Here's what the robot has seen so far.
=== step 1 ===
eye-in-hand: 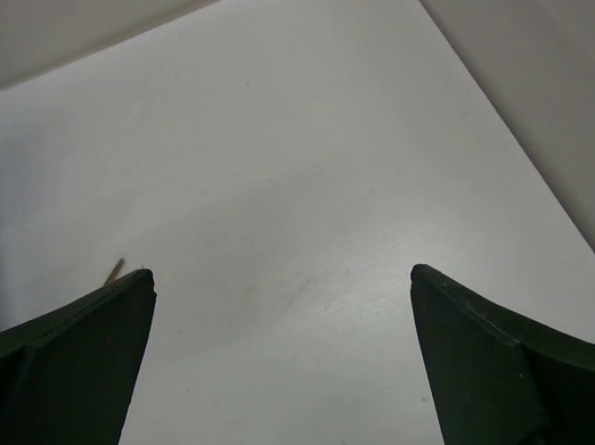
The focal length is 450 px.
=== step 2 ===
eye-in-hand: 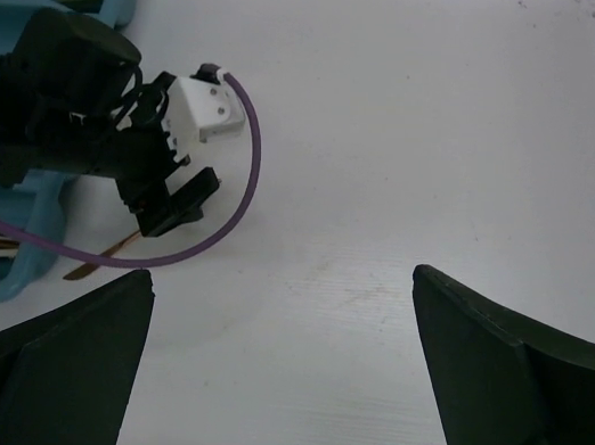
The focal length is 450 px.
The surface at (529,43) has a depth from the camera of 602 millimeters.
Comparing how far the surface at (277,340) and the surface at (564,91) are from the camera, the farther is the surface at (564,91).
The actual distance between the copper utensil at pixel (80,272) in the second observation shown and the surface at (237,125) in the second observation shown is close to 271 millimeters.
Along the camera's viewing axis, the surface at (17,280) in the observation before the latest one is 546 millimeters out.
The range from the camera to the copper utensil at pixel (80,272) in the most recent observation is 507 millimeters.
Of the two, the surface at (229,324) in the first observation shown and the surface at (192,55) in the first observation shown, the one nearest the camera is the surface at (229,324) in the first observation shown.
